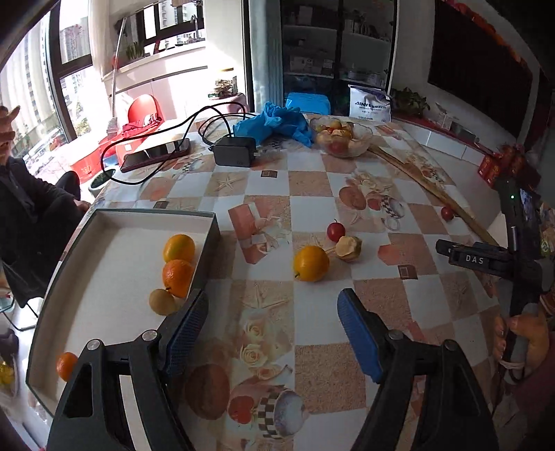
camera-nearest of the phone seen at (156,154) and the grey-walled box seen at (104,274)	The grey-walled box
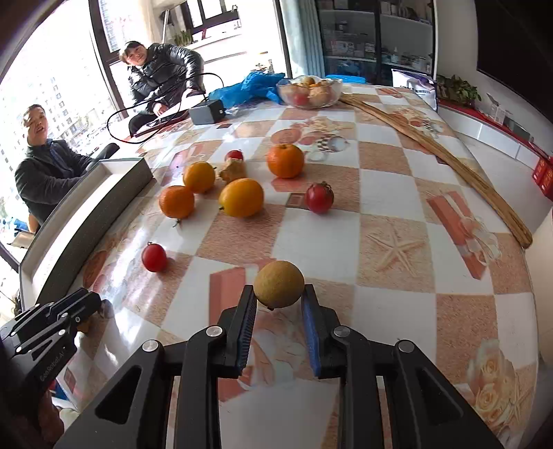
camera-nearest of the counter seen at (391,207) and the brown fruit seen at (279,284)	The brown fruit
